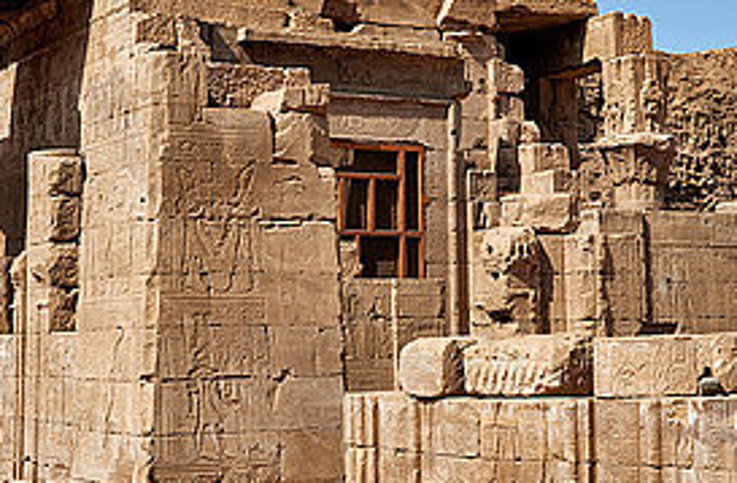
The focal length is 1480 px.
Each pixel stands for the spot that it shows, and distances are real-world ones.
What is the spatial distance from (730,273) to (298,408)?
699 cm

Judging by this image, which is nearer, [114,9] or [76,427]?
[76,427]

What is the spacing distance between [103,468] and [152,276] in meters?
1.44

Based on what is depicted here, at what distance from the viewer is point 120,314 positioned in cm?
1048

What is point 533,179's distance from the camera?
16.2 metres

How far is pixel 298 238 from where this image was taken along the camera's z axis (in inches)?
420

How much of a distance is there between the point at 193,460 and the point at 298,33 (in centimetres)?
656

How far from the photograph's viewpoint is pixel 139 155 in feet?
34.2

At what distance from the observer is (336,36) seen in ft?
51.9

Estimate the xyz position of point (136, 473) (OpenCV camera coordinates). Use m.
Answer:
(-1.56, 1.56, 10.00)

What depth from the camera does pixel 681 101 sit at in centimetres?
3850

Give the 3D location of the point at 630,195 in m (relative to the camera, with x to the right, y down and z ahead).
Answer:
(3.20, -0.56, 17.98)

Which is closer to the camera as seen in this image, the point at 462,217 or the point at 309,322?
the point at 309,322

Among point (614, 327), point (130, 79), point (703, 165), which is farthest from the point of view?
point (703, 165)

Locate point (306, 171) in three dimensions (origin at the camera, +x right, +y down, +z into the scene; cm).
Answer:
(-45, -51, 1080)

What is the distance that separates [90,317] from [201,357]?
1214mm

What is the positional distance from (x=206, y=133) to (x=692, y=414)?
4.54 metres

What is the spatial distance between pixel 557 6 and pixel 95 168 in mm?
8601

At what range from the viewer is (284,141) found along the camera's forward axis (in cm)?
1074

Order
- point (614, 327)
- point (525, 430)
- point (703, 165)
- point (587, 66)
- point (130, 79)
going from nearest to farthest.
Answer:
point (525, 430) → point (130, 79) → point (614, 327) → point (587, 66) → point (703, 165)

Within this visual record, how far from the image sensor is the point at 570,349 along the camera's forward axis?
8.06 metres

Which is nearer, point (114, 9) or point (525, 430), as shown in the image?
point (525, 430)

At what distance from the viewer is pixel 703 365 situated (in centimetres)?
732
